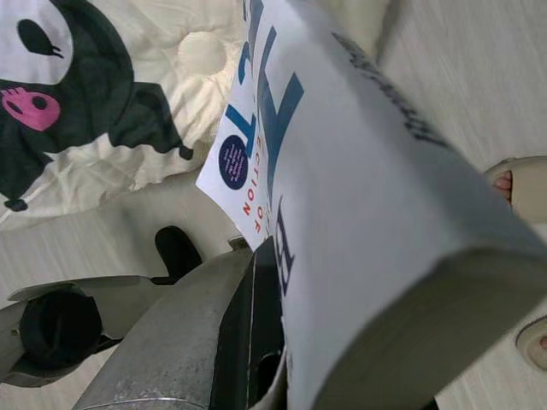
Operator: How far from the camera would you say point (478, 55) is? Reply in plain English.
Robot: Approximately 59.4 centimetres.
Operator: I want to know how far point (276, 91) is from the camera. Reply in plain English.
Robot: It's 8.0 centimetres away.
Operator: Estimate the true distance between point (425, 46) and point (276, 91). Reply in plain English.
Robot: Estimated: 64.1 centimetres.
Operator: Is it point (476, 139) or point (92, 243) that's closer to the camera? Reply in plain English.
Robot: Point (476, 139) is in front.
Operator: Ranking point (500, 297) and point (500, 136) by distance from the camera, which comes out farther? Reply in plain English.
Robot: Point (500, 136) is the more distant one.
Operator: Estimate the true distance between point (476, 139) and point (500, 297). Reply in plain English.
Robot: 66.3 centimetres or so.
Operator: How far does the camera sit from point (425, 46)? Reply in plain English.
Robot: Close to 60.7 centimetres.
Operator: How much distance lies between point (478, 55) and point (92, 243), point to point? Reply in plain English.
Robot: I get 80.6 centimetres.
